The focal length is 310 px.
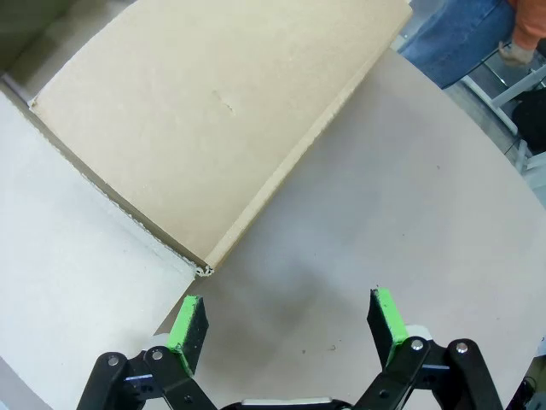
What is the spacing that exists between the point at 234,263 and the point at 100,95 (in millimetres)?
166

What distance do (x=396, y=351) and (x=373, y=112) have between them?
0.246 metres

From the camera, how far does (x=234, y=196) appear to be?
0.145 meters

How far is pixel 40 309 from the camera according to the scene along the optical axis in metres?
0.130

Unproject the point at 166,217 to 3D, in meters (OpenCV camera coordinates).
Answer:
(-0.048, 0.002, 0.134)

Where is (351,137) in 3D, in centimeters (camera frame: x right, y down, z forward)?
(7.3, -7.0, 27.7)

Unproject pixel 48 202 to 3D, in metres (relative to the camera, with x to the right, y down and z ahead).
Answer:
(-0.125, -0.005, 0.139)

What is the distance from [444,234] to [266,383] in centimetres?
21.9

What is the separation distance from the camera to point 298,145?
15.5 centimetres

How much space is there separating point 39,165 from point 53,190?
0.020 m

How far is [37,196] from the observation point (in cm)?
13.9

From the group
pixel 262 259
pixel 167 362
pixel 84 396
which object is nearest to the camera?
pixel 84 396

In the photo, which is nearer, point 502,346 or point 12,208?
point 12,208

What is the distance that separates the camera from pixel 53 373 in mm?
126

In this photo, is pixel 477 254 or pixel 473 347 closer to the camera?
pixel 473 347

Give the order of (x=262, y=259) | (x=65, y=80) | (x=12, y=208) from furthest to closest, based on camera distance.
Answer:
(x=262, y=259), (x=12, y=208), (x=65, y=80)

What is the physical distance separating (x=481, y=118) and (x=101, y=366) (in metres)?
1.841

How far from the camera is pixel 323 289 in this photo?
0.253 m

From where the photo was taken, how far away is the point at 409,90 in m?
0.297

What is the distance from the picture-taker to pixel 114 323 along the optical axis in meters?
0.136

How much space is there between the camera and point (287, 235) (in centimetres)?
25.6

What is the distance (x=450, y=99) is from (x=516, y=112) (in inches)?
69.93
